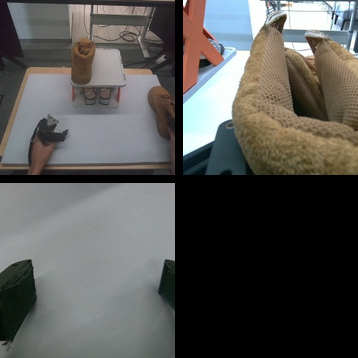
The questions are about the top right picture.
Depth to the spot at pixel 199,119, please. That's 246 mm.
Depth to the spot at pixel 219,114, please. That's 253 mm.
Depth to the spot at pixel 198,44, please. That's 305 mm.
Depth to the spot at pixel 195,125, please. That's 237 mm.
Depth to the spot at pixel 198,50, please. That's 306 mm.
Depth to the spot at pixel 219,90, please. That's 307 mm.
